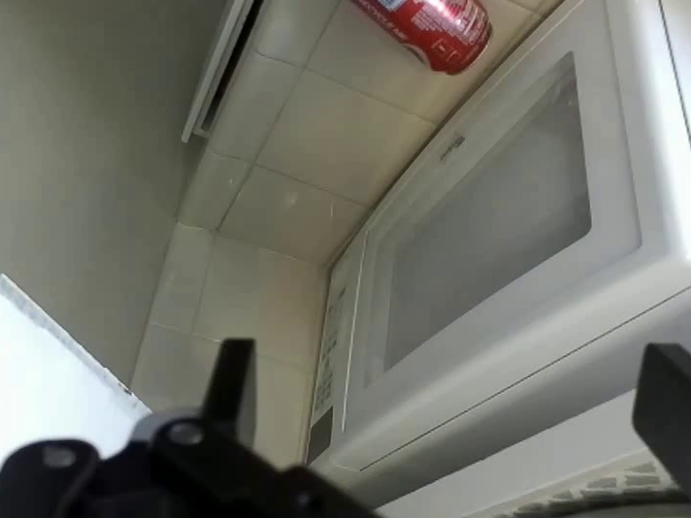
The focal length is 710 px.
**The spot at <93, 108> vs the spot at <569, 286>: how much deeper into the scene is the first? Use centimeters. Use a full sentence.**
The camera's distance to the spot at <93, 108> is greater than its distance to the spot at <569, 286> by 49 centimetres.

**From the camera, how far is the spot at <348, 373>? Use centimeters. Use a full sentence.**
Judging by eye, the spot at <348, 373> is 75 centimetres from the camera.

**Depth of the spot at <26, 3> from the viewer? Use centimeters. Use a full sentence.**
The spot at <26, 3> lies at roughly 98 centimetres from the camera.

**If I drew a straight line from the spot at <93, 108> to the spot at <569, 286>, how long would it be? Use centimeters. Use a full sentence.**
The distance separating the spot at <93, 108> and the spot at <569, 286> is roughly 72 centimetres.

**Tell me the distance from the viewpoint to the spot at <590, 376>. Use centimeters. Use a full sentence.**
The depth of the spot at <590, 376> is 49 centimetres.

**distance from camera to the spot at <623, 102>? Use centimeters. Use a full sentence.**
The spot at <623, 102> sits 48 centimetres from the camera.

